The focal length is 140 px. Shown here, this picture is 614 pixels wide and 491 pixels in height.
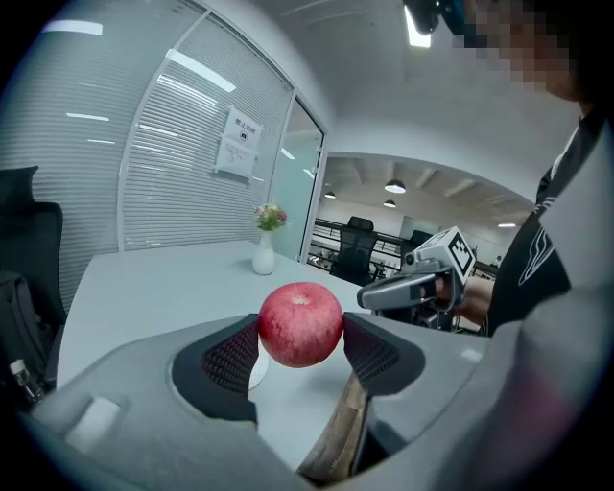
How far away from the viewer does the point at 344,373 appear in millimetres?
248

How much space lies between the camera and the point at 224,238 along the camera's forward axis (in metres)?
1.049

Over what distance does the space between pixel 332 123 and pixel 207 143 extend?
2132 millimetres

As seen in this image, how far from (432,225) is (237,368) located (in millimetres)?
5528

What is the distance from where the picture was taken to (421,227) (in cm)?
393.0

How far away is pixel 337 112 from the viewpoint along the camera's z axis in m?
2.011

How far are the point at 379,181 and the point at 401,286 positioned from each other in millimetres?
5244

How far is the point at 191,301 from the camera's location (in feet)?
1.183

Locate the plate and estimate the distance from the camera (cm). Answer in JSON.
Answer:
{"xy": [260, 367], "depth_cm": 23.1}

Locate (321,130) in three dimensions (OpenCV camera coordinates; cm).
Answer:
(23.9, -174.4, 189.1)

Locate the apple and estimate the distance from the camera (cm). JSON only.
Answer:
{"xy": [299, 324], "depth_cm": 8.3}

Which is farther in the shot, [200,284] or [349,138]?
[349,138]

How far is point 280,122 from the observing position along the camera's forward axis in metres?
1.176

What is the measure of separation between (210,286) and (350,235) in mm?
1744

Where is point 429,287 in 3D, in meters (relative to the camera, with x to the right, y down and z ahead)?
(0.154, 0.054, 0.145)

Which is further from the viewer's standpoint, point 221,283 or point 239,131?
point 239,131

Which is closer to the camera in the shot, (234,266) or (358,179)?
(234,266)

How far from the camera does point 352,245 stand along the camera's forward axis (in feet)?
6.233

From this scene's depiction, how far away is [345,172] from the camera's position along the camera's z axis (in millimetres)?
4784
